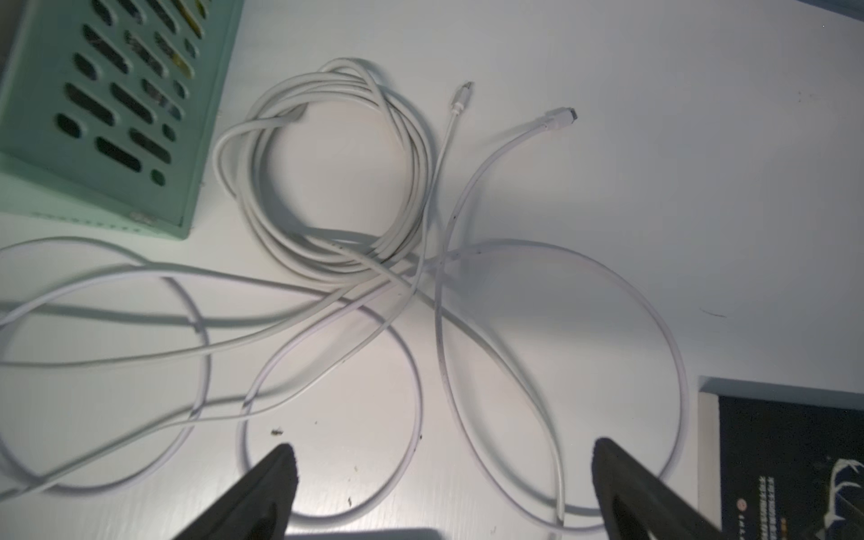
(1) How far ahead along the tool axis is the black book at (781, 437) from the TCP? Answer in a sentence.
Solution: Along where the gripper points, the separation between its tips and the black book at (781, 437) is 0.078 meters.
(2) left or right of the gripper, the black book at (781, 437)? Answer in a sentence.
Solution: With the gripper as reference, the black book at (781, 437) sits to the right.
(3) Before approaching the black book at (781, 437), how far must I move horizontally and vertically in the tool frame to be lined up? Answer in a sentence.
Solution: To center the black book at (781, 437) on the tool axis, the gripper moves 0.233 meters to the right and 0.092 meters down.
